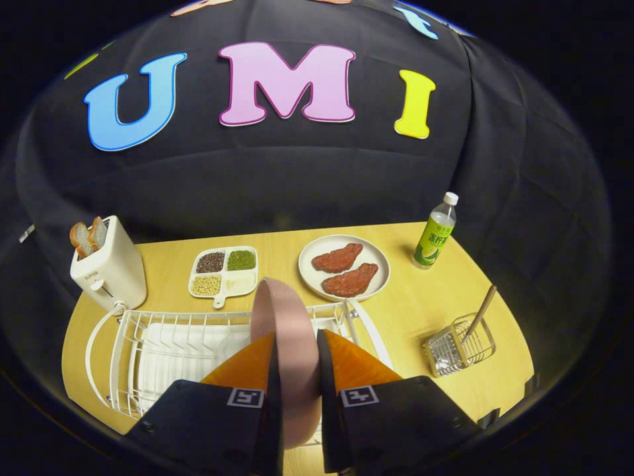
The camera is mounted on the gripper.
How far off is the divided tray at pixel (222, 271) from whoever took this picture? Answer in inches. 16.5 inches.
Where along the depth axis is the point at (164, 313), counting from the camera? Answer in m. 0.258 meters.
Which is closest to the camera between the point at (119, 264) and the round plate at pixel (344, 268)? The point at (119, 264).
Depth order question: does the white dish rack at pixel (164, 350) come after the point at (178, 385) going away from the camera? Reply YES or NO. YES.
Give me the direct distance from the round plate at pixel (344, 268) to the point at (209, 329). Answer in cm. 30.1 centimeters.
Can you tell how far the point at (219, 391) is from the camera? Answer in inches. 2.3 inches.
